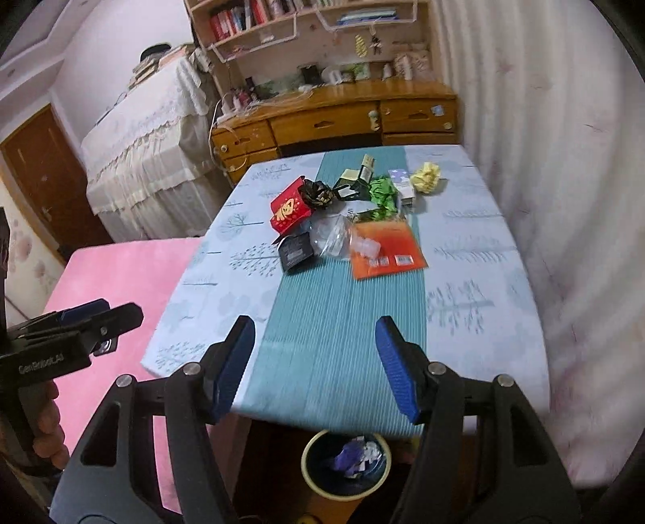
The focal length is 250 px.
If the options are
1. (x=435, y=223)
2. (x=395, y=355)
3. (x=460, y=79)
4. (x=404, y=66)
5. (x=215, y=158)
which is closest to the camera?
(x=395, y=355)

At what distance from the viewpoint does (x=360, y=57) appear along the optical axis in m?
1.096

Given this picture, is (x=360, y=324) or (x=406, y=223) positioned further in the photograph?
(x=406, y=223)

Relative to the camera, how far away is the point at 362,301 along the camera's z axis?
35.5 centimetres

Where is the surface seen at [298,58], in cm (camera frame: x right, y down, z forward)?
(-10.5, -119.4, 116.5)

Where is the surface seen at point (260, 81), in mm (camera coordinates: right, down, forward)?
(-363, -1133, 1311)

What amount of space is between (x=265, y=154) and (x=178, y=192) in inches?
24.90

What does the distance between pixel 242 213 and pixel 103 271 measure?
0.950 m

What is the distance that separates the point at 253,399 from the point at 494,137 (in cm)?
91.4

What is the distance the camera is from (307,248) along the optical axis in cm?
41.8

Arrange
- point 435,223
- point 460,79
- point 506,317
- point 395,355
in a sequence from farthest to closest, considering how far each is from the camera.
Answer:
point 460,79 → point 435,223 → point 506,317 → point 395,355

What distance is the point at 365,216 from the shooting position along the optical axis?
1.545 ft

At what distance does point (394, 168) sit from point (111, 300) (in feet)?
3.605

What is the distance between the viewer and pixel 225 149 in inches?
47.03

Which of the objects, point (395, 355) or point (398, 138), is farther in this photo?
point (398, 138)

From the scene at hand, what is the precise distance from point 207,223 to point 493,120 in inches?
64.11

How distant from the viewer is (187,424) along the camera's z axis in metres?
0.051

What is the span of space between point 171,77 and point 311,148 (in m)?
0.975

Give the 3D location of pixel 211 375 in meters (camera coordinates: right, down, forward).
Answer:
(-0.037, 0.043, 0.075)

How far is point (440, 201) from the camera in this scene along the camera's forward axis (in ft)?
1.494

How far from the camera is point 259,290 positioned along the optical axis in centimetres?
41.8

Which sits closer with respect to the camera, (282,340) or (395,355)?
(395,355)

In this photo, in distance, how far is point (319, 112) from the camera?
97.6 centimetres
